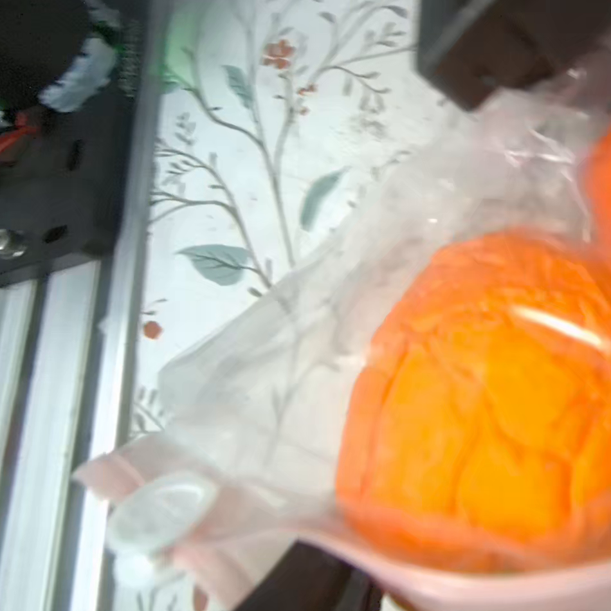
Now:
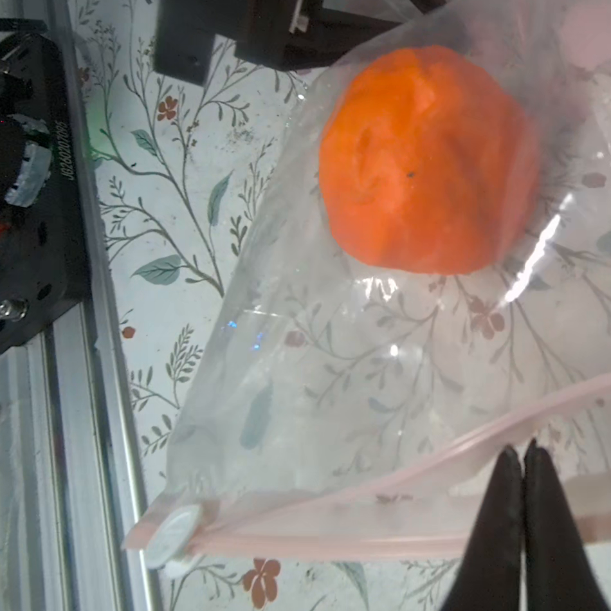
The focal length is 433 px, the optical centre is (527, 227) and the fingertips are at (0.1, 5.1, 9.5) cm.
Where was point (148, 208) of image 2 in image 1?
[222, 171]
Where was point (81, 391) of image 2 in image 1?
[64, 385]
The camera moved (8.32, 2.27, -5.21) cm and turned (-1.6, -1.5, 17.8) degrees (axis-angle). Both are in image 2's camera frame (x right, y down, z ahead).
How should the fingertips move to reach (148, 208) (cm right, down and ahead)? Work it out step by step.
Match in image 1: (222, 171)
Lens distortion: small
Corrected for the turn = (222, 171) rotated by (1.6, 1.5, -17.8) degrees = (234, 253)
Shift in x = 234 - 148 = 86 px
Pixels from centre = 234 - 527 = -293 px
Depth = (focal length · move right - pixels from centre · move ahead) / shift = (433 · 8.32 - (-293) · (-5.21)) / 86 = (3602.56 - 1526.53) / 86 = 2076.03 / 86 = 24.1 cm
Right of the camera = (x - centre x) · depth / focal length = (148 - 527) · 24.1 / 433 = -21.1 cm
Down from the camera = (y - centre y) · depth / focal length = (208 - 227) · 24.1 / 433 = -1.1 cm
Offset = (right, down, depth) - fingertips = (-21.1, -1.1, 24.1) - (0.1, 5.1, 9.5) = (-21.2, -6.2, 14.6) cm
Between the fingers? no
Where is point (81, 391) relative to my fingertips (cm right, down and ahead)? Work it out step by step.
Match in image 1: (64, 385)
Lens distortion: small
Corrected for the turn = (64, 385) rotated by (1.6, 1.5, -17.8) degrees = (159, 494)
Shift in y = 494 - 391 = 103 px
Pixels from centre = 494 - 227 = 267 px
Depth = (focal length · move down - pixels from centre · move ahead) / shift = (433 · 2.27 - 267 · (-5.21)) / 103 = (982.91 - (-1391.07)) / 103 = 2373.98 / 103 = 23.0 cm
Right of the camera ≈ -23.7 cm
Down from the camera ≈ 8.2 cm
Offset = (right, down, depth) - fingertips = (-23.7, 8.2, 23.0) - (0.1, 5.1, 9.5) = (-23.8, 3.1, 13.5) cm
Between the fingers? no
